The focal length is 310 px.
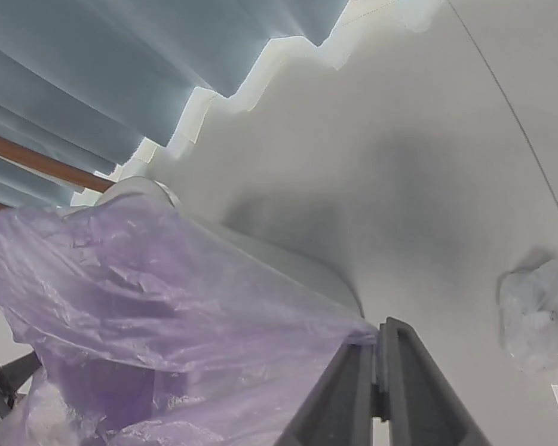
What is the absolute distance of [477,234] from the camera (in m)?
0.270

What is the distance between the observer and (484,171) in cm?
27.4

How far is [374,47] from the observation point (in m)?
0.404

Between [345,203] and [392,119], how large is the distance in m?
0.123

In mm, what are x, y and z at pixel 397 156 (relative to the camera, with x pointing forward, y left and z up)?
(344, -139, 79)

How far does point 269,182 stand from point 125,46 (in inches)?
15.62

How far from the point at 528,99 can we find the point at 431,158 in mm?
136

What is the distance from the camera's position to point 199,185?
57.5 centimetres

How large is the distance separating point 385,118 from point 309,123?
0.404 feet

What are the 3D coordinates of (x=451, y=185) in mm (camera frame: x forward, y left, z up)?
(295, -183, 37)

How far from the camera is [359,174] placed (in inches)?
14.66

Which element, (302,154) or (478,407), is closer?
(478,407)

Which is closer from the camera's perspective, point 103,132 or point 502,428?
point 502,428

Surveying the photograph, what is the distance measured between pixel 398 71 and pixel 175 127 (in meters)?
0.480

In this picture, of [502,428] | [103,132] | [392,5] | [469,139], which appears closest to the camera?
[502,428]

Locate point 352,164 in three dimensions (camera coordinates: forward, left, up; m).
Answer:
(0.382, -0.092, 0.074)

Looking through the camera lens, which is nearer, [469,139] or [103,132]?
[469,139]

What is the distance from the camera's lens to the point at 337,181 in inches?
15.40

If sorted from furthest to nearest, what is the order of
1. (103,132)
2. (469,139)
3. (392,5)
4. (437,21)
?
(103,132)
(392,5)
(437,21)
(469,139)

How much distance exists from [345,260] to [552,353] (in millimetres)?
236

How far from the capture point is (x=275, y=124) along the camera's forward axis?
0.491 metres

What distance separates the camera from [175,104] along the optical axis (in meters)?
0.644

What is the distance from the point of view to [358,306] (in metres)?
0.339
